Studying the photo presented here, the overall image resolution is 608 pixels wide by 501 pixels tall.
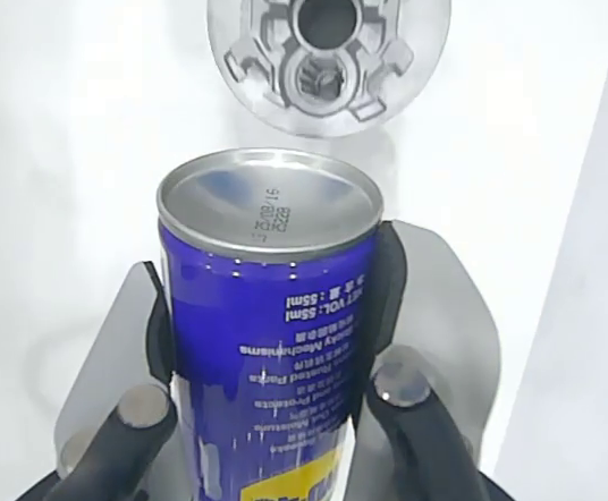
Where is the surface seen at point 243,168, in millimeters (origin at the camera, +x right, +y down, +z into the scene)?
(-13, -15, 113)

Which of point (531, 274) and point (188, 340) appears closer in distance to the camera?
point (188, 340)

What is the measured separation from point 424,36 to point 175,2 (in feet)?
0.327

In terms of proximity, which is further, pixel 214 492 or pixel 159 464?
pixel 214 492

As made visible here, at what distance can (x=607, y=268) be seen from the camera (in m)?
0.731

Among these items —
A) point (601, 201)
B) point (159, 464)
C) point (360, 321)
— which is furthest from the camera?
point (601, 201)

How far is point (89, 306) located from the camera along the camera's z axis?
22.3cm

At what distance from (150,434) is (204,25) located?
149 millimetres

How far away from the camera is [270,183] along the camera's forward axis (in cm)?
11.0

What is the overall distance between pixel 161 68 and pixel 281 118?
0.078 m

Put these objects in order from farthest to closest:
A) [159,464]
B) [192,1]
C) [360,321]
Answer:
[192,1] → [360,321] → [159,464]

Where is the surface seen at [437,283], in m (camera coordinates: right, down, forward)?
(0.023, 0.008, 0.100)

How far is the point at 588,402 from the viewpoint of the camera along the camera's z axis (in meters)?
0.781

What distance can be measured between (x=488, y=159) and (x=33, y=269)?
181mm

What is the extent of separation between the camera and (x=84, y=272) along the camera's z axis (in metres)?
0.219

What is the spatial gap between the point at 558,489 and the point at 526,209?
2.580 feet

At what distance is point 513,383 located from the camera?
21.3 cm

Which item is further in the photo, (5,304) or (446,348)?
(5,304)

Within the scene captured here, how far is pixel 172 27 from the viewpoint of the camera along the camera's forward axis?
0.620 feet

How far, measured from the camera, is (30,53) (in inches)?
7.74

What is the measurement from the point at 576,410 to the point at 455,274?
802mm

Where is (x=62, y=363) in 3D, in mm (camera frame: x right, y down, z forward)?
(-105, 51, 232)

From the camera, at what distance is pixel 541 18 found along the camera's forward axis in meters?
0.176
